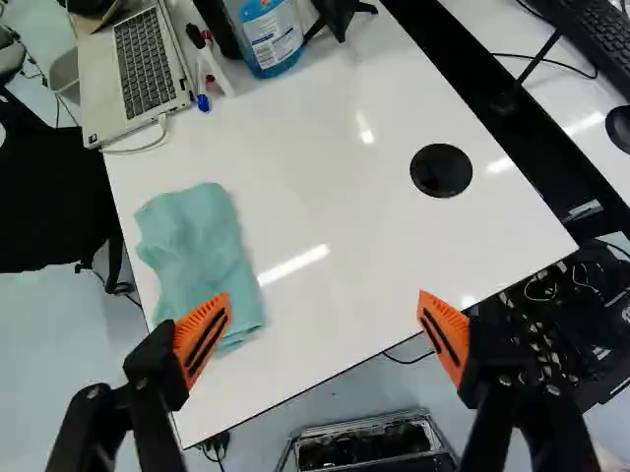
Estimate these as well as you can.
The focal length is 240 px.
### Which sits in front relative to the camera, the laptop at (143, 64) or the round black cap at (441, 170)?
the round black cap

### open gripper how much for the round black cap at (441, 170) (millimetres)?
about 88 mm

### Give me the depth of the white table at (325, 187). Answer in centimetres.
about 36.1 cm

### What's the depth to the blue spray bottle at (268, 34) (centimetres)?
about 35.2 cm

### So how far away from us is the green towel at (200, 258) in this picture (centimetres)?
about 32.1 cm

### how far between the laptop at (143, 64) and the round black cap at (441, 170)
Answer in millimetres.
about 590 mm

